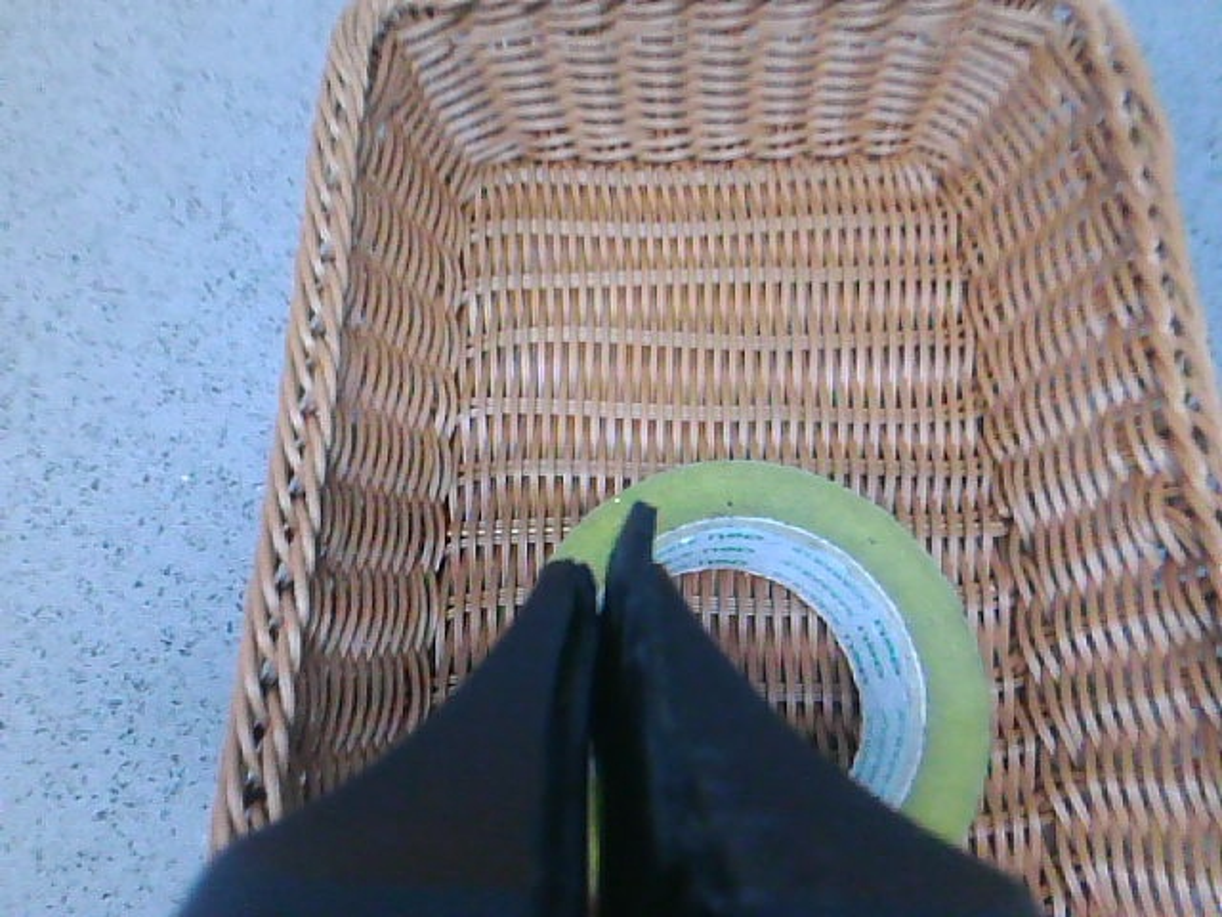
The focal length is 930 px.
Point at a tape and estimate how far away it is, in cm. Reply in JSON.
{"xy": [778, 524], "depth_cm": 23.0}
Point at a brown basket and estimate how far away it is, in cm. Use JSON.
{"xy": [860, 243], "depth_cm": 32.3}
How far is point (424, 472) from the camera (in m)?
0.28
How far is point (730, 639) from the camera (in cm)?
27.7
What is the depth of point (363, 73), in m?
0.28
